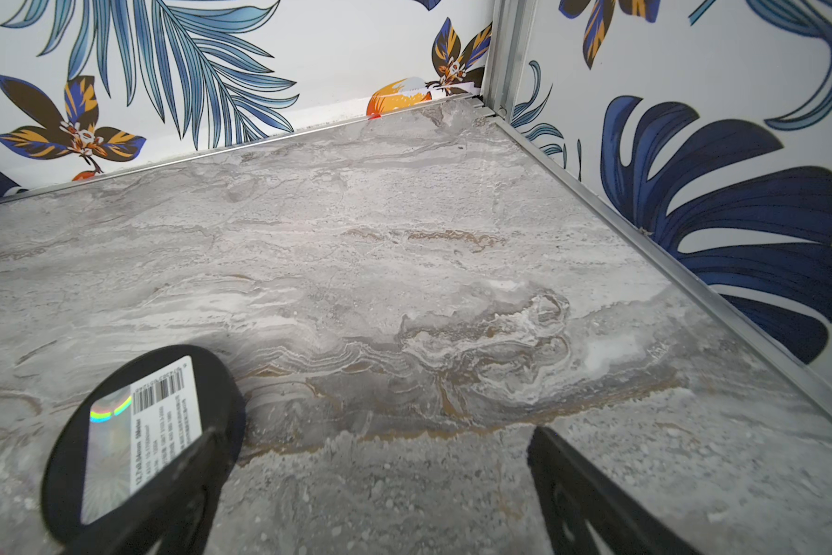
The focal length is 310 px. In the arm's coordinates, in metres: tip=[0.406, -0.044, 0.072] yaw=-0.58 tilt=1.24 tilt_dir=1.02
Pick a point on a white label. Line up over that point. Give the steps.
White label: at (165, 427)
Where the gripper would land: (393, 497)
Offset right in the image ≈ -0.106 m
Offset up in the image ≈ 0.023 m
Image right, in the arm's axes = (cos(yaw), sin(yaw)) = (cos(-0.58), sin(-0.58)) = (0.836, -0.548)
Image up, in the arm's axes = (-sin(yaw), cos(yaw)) = (0.548, 0.836)
Move = offset right × image right + offset up × image up = -0.106 × (0.836, -0.548) + 0.023 × (0.548, 0.836) = (-0.076, 0.077) m
Target = tip + move = (0.406, -0.044) + (-0.076, 0.077) = (0.330, 0.033) m
Length of the move = √((-0.076)² + 0.077²) = 0.108 m
Already lined up (within 0.02 m)? 0.108 ≥ 0.02, so no
